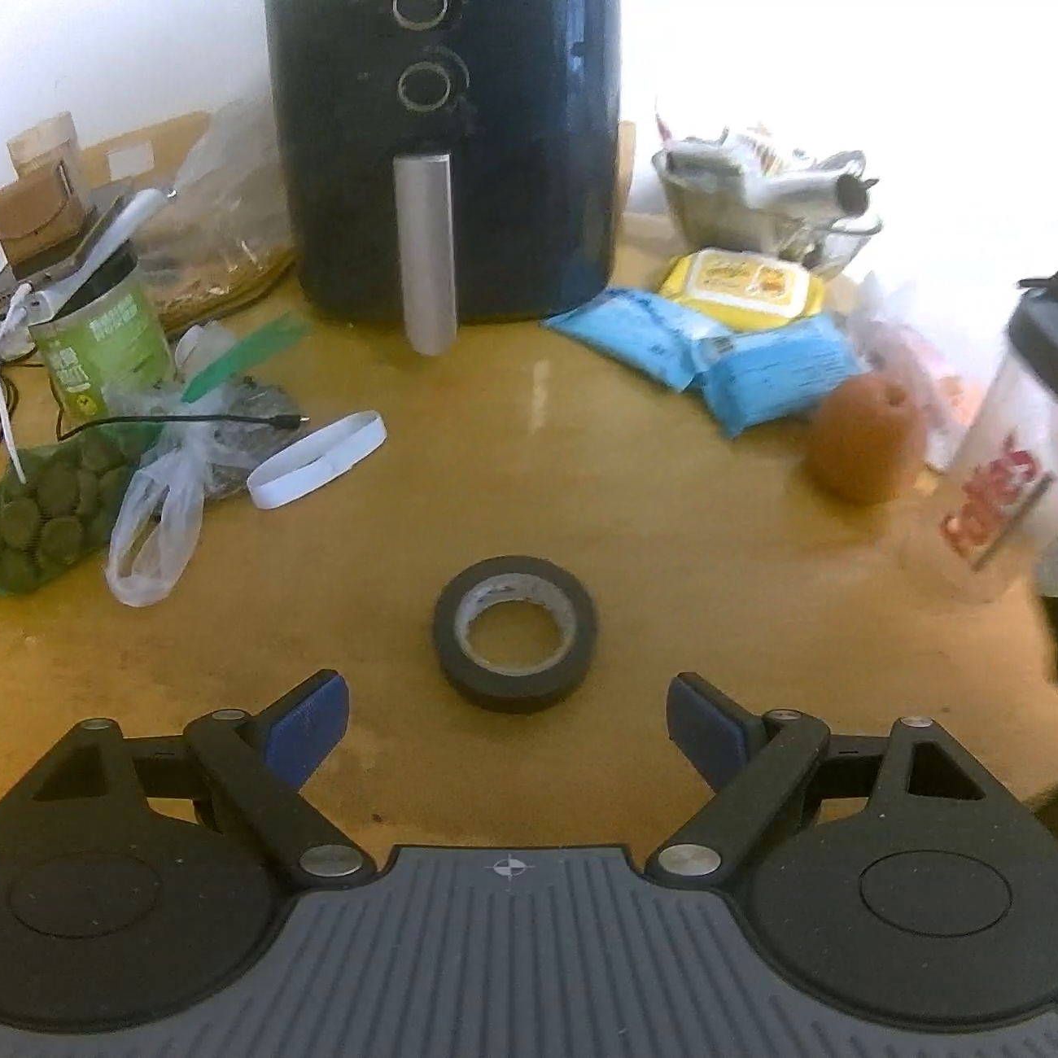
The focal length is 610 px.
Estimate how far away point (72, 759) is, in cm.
7.4
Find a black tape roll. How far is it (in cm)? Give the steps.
Position in the image: (511, 578)
Endpoints: (433, 634), (596, 634)
Apparent size = 596 - 433 = 163 px
True size: about 7.1 cm
Depth = focal length * true size / apparent size = 610 * 7.1 / 163 = 26.6 cm
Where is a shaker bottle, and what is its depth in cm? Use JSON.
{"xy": [999, 497], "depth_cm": 22.0}
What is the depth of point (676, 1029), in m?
0.036
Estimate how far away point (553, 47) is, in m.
0.282
